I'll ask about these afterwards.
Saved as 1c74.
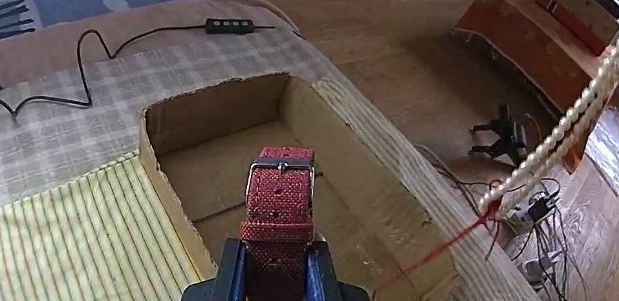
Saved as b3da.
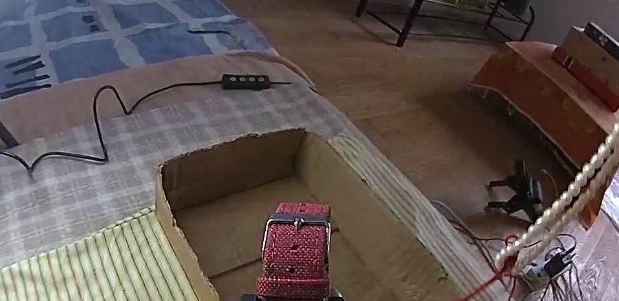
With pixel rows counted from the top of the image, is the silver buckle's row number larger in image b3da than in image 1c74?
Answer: Yes.
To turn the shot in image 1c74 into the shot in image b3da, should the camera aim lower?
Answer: No.
